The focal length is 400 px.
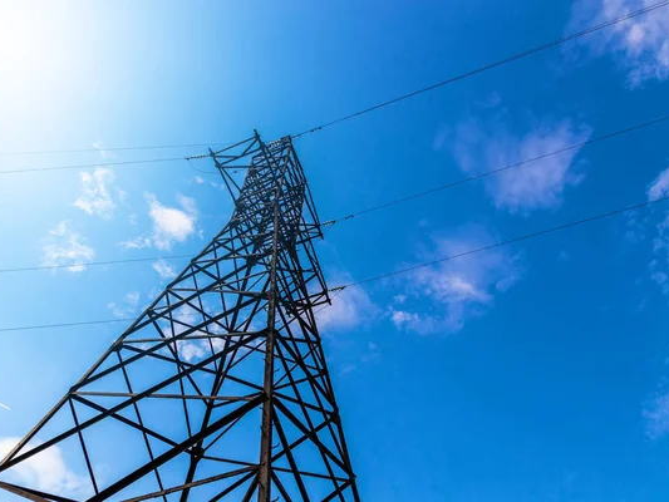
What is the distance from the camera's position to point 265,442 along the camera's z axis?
4.65 metres

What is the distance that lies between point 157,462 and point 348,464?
11.7 ft

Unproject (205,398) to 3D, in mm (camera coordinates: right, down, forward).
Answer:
(-1833, 2087, 5665)

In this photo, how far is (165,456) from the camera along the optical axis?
5.02 metres

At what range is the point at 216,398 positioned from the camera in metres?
5.54

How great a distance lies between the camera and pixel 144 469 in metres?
5.07

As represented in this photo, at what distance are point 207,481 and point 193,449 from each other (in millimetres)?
3214

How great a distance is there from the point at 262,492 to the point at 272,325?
2533mm

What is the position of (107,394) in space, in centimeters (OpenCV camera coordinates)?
(-375, 237, 662)

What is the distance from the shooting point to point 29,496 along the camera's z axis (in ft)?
16.6

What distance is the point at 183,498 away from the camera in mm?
6740

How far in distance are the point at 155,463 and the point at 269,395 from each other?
162 centimetres

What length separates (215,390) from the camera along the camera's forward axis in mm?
8015

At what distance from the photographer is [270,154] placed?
14.9 metres

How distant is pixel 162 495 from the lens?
456cm

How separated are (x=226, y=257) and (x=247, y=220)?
204 centimetres

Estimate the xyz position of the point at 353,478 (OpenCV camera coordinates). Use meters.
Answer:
(0.33, 4.04, 7.07)

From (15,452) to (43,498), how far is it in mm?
1132
